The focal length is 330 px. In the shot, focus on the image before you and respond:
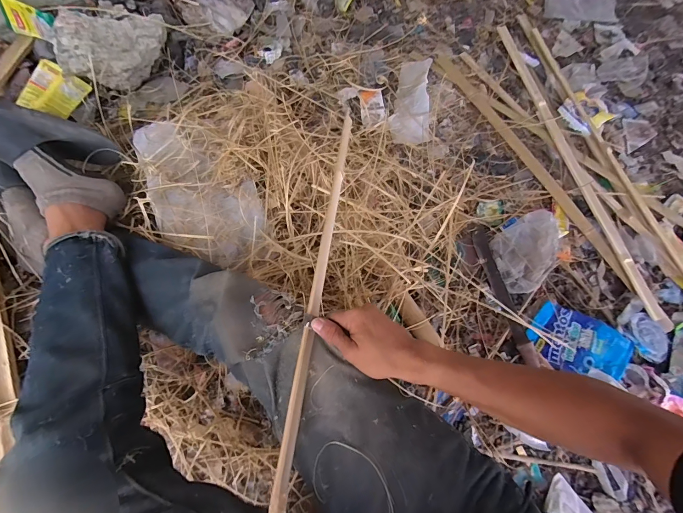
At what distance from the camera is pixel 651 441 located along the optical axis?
0.319m

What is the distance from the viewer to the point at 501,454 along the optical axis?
0.662 meters

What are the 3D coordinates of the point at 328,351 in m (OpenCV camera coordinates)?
(-0.017, 0.125, 0.442)

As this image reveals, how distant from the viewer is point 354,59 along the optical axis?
37.09 inches

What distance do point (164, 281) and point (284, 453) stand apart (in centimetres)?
31.7

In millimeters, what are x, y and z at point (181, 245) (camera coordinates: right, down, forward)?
(-291, -20, 608)

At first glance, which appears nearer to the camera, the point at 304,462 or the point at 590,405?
the point at 590,405

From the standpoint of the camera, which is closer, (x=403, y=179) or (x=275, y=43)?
(x=403, y=179)

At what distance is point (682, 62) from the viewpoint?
3.485ft

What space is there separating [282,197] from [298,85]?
1.248ft

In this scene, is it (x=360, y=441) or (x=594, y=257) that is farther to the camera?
(x=594, y=257)

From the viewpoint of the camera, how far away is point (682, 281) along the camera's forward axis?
0.794m

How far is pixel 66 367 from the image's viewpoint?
42.2 cm

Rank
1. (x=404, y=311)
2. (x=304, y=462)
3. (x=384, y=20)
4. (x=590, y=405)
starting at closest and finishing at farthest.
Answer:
(x=590, y=405), (x=304, y=462), (x=404, y=311), (x=384, y=20)

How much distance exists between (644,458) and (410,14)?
1213 mm

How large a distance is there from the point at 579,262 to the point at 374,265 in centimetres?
52.7

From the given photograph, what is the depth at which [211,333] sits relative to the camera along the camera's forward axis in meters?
0.460

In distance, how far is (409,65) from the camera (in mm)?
937

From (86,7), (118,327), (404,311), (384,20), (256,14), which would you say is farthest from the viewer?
(384,20)

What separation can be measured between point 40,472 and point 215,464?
29.8 cm

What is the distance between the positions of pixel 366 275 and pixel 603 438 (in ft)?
1.388

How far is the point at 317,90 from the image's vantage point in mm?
868

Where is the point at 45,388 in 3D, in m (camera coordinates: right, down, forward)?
(-0.357, 0.158, 0.403)
